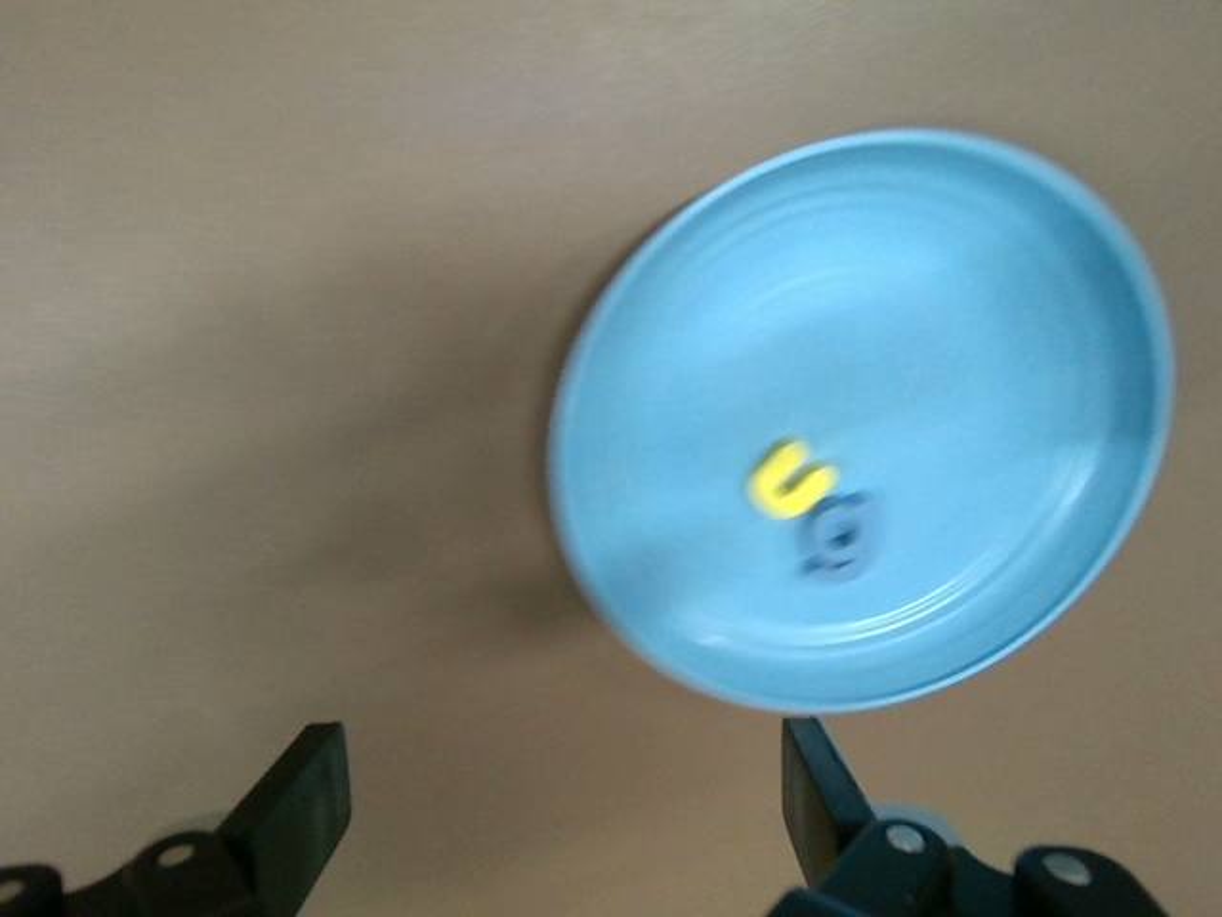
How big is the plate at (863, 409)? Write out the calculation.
Real size: about 19.9 cm
Opposite edges: (583, 587), (1140, 253)
Size in pixels = sqrt((1140 - 583)^2 + (587 - 253)^2) = 649 px
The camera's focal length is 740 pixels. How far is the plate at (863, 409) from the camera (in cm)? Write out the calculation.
Depth = focal length * real size / size in pixels = 740 * 19.9 / 649 = 22.7 cm
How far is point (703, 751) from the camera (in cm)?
31.2
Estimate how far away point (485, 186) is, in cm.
22.5
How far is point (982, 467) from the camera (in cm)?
25.9
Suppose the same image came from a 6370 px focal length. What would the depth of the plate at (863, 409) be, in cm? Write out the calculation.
Depth = focal length * real size / size in pixels = 6370 * 19.9 / 649 = 195.3 cm
